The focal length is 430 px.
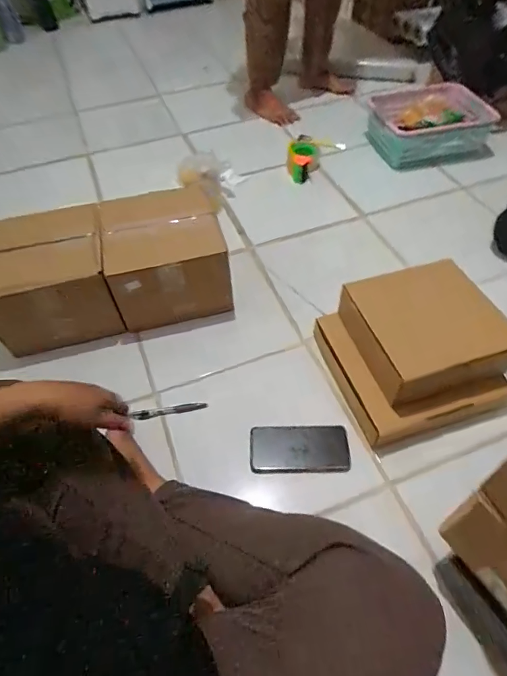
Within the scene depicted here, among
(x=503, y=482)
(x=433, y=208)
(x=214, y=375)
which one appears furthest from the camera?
(x=433, y=208)

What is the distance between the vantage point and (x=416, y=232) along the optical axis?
47.05 inches

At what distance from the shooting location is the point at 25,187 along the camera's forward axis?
57.25 inches

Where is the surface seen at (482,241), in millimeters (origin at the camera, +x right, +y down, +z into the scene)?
(638, -268, 1197)

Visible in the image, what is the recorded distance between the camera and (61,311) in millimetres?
817

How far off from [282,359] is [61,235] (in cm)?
49.8

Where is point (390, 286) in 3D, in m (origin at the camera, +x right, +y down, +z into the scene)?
(0.243, -0.092, 0.766)

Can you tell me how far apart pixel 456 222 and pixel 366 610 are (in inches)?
41.31

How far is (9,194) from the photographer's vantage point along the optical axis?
147.3 centimetres

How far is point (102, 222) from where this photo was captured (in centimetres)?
85.7

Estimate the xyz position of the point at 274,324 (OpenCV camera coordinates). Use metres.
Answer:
(0.044, -0.029, 0.888)

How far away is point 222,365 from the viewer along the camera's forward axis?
84.3 cm

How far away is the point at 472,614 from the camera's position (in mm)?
619

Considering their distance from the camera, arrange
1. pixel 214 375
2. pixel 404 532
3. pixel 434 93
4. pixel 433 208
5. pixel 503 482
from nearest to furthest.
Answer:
pixel 503 482
pixel 404 532
pixel 214 375
pixel 433 208
pixel 434 93

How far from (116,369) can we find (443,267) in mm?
628

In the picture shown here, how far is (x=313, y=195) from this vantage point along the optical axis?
1231mm

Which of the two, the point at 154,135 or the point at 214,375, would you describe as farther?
the point at 154,135

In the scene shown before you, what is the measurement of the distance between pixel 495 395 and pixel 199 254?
578 millimetres

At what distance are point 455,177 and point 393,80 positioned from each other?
57.7 centimetres

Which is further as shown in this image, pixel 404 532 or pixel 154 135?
pixel 154 135

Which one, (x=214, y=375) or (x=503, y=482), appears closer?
(x=503, y=482)

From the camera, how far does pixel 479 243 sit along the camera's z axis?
1200 millimetres

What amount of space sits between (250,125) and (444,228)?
696 mm
